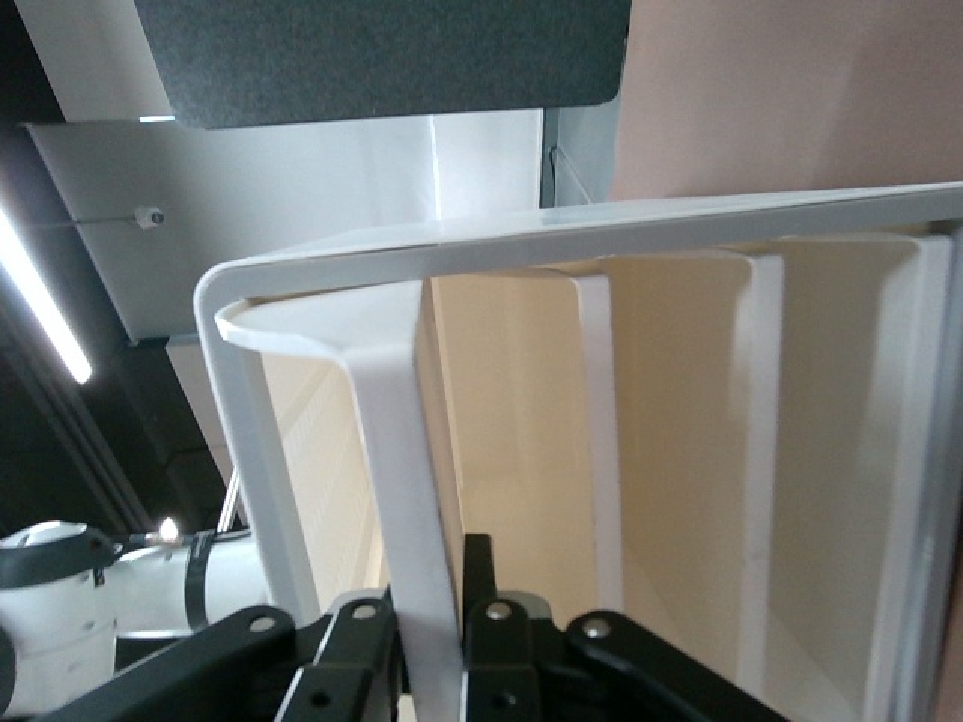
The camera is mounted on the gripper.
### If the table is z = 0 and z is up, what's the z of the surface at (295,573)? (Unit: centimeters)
Roughly 28.1cm.

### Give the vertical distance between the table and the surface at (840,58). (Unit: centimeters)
Roughly 0.0cm.

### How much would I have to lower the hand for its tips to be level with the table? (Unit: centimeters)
Roughly 22.1cm.

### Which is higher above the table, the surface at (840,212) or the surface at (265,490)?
The surface at (265,490).

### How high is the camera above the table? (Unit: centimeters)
Roughly 21.9cm.

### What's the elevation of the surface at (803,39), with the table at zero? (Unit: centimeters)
Roughly 0.0cm.

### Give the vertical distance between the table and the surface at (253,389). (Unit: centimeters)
Roughly 28.5cm.

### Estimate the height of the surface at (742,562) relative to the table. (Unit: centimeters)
Roughly 9.0cm.

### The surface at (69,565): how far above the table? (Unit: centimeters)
Roughly 50.8cm.

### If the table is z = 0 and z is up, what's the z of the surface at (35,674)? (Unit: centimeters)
Roughly 52.3cm.

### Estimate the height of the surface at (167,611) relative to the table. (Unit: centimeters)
Roughly 45.0cm.

